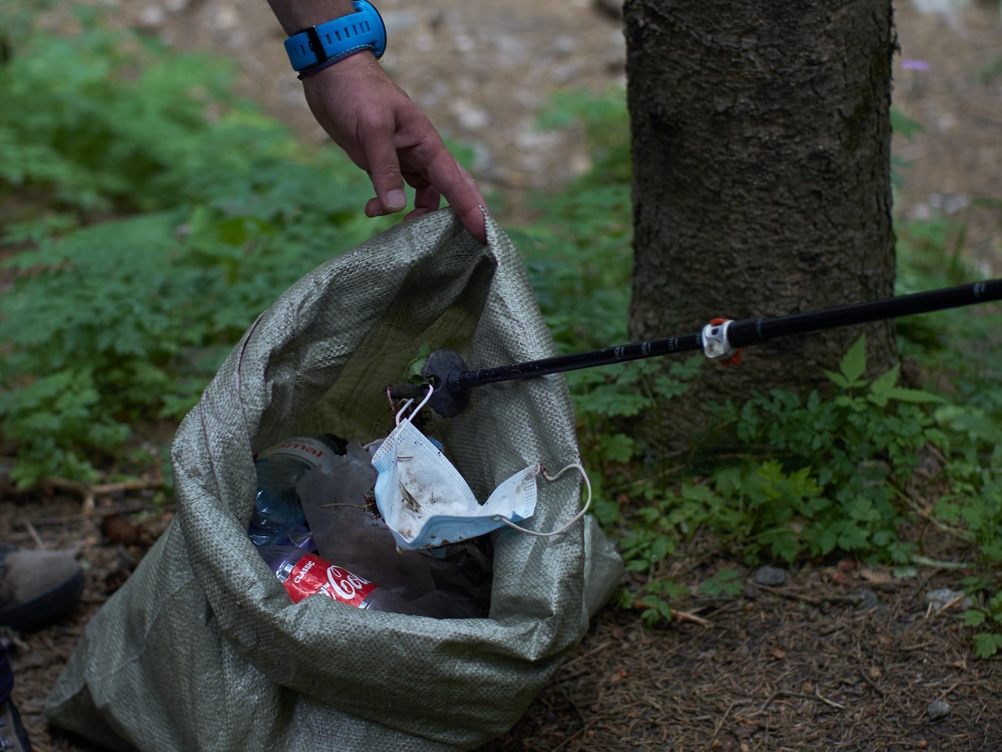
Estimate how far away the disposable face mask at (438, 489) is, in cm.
201.0
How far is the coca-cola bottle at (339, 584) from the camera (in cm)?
201.8
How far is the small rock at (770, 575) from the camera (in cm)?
219.8
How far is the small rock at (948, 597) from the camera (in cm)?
215.0
